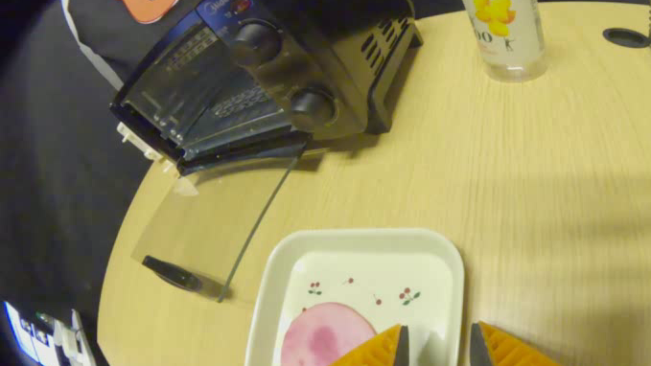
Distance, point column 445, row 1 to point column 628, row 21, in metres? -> 0.302
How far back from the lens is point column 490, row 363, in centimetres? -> 8.3
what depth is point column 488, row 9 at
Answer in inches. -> 7.1
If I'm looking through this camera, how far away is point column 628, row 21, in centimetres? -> 19.1
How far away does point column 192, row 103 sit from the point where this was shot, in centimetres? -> 43.7
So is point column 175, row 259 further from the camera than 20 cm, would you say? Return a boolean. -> True
